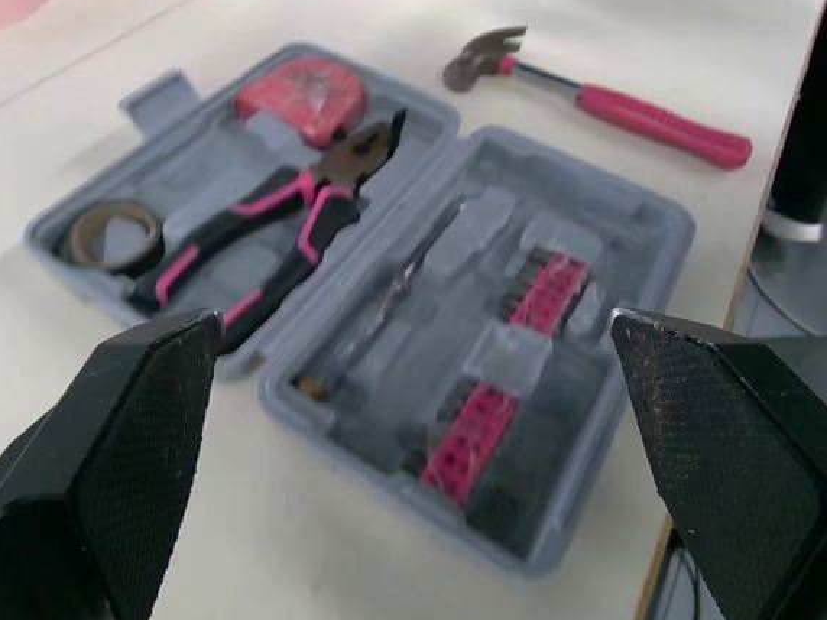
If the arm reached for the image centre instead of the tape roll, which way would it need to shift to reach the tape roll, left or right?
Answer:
left
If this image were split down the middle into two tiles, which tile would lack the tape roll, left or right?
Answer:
right
